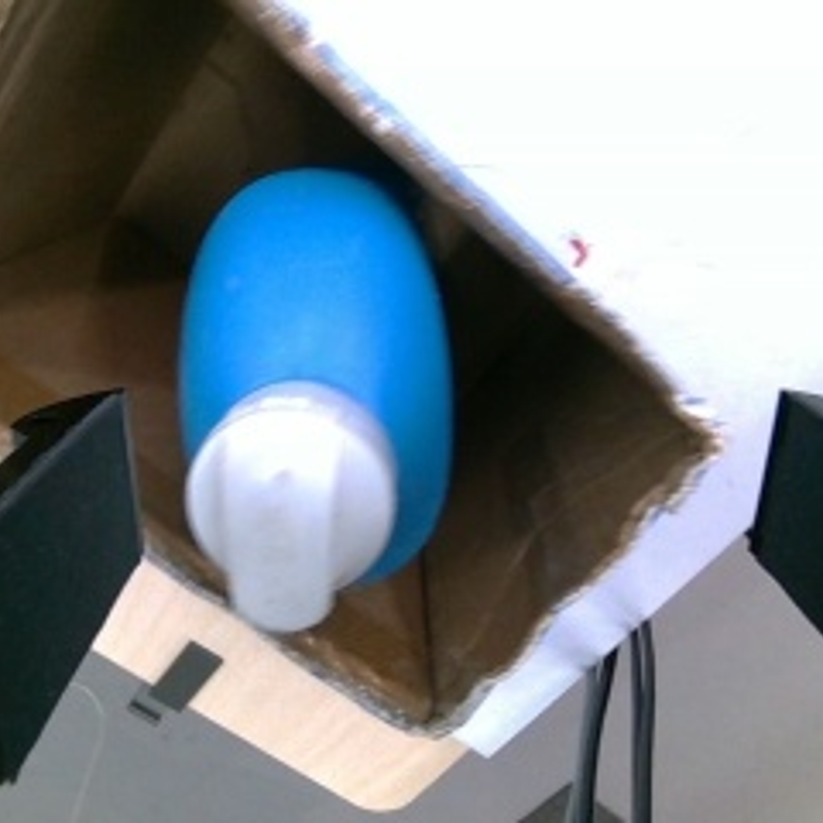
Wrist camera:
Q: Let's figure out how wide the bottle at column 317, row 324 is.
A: Approx. 5.2cm.
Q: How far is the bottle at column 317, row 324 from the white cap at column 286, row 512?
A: Approx. 3.7cm.
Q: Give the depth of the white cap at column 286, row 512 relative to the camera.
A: Approx. 10.9cm.
